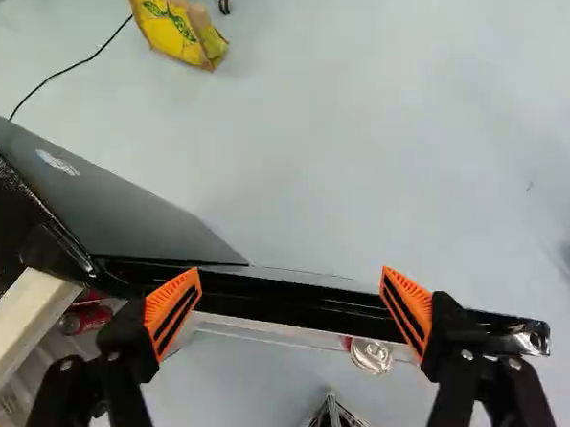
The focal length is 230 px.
closer: the door-rack soda can near x=370, y=354 or pixel x=121, y=91:
door-rack soda can near x=370, y=354
depth to pixel x=177, y=285 (centimeters):
15
pixel x=57, y=101 z distance from camera (centimeters):
134
